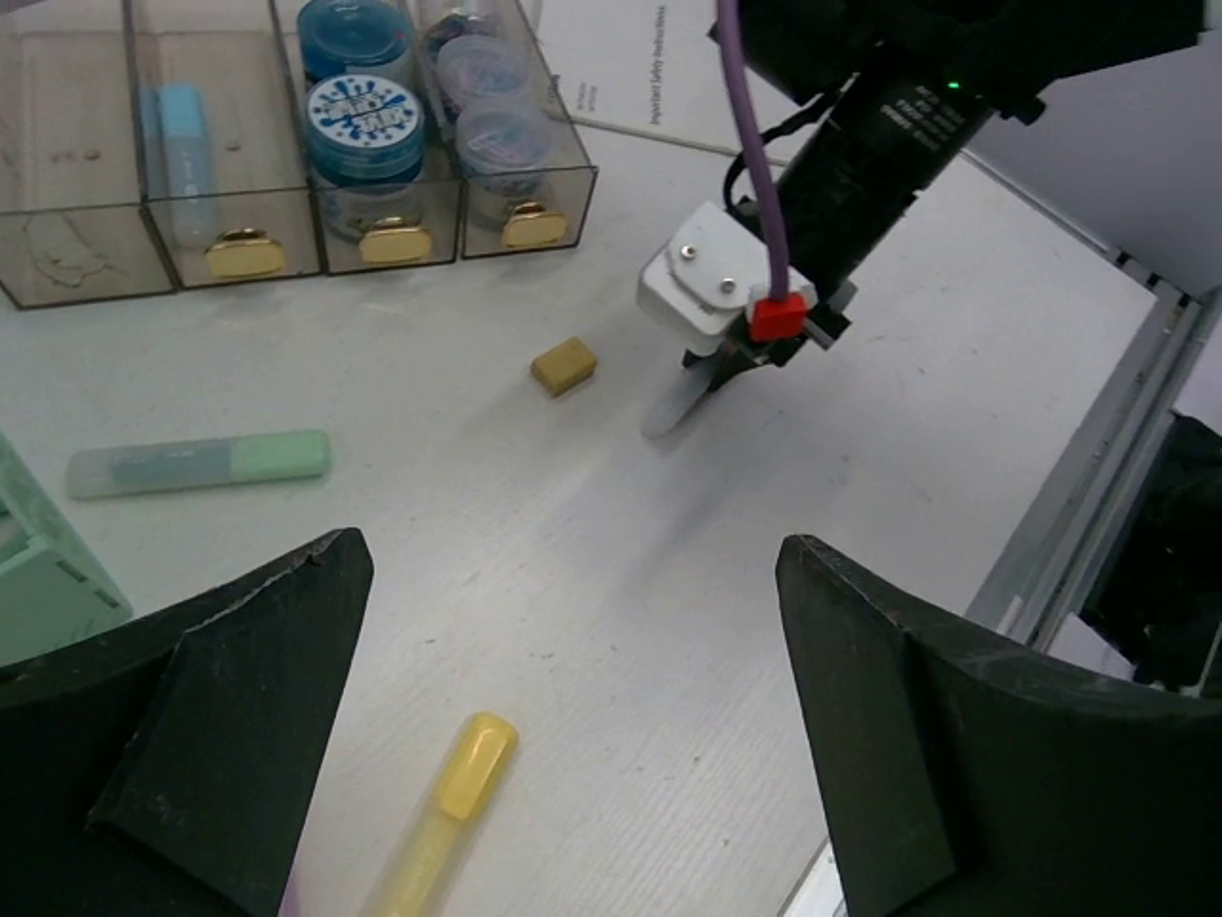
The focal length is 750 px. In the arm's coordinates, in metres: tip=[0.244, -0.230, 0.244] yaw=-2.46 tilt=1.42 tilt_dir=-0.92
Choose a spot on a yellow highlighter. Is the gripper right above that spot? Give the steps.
Yellow highlighter: pixel (443, 780)
Going straight down, the gripper lands at: (487, 741)
Offset right in the picture ≈ -0.017 m
Offset up in the picture ≈ -0.017 m
Picture right, in the arm's axes = (cos(yaw), sin(yaw)) = (cos(-2.46), sin(-2.46)) = (-0.777, -0.630)
Picture up, in the arm's axes = (-sin(yaw), cos(yaw)) = (0.630, -0.777)
Move = offset right * picture right + offset up * picture up = -0.017 * (-0.777, -0.630) + (-0.017) * (0.630, -0.777) = (0.002, 0.024) m
Goal = tip + move = (0.244, -0.230) + (0.002, 0.024) = (0.246, -0.206) m
Distance to move = sqrt(0.002^2 + 0.024^2) = 0.024 m
Lined up (within 0.02 m)? 0.024 >= 0.02, so no
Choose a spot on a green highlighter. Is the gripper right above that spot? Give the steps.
Green highlighter: pixel (191, 463)
Going straight down, the gripper lands at: (487, 741)
Offset right in the picture ≈ -0.153 m
Offset up in the picture ≈ 0.121 m
Picture right, in the arm's axes = (cos(yaw), sin(yaw)) = (cos(-2.46), sin(-2.46)) = (-0.777, -0.630)
Picture up, in the arm's axes = (-sin(yaw), cos(yaw)) = (0.630, -0.777)
Move = offset right * picture right + offset up * picture up = -0.153 * (-0.777, -0.630) + 0.121 * (0.630, -0.777) = (0.195, 0.002) m
Goal = tip + move = (0.244, -0.230) + (0.195, 0.002) = (0.439, -0.228) m
Distance to move = sqrt(0.195^2 + 0.002^2) = 0.195 m
Lined up (within 0.02 m)? 0.195 >= 0.02, so no
